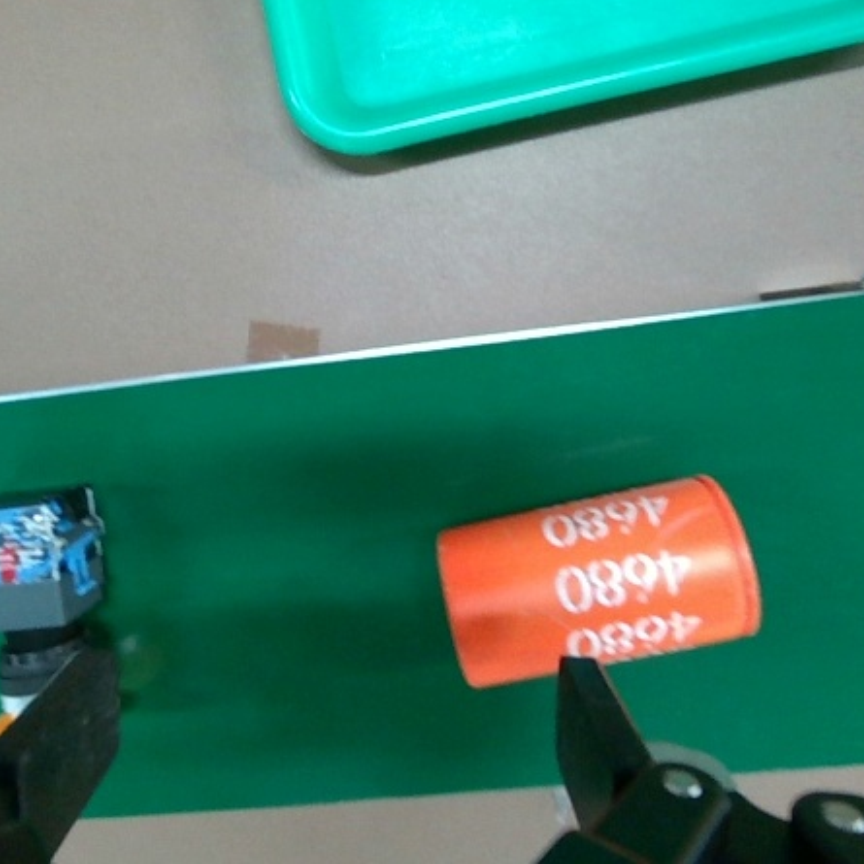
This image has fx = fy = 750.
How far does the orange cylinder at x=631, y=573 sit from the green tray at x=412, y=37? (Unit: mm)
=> approx. 214 mm
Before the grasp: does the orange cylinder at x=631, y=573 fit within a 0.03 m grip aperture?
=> no
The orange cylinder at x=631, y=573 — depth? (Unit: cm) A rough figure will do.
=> approx. 20 cm
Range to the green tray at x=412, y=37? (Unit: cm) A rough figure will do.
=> approx. 29 cm
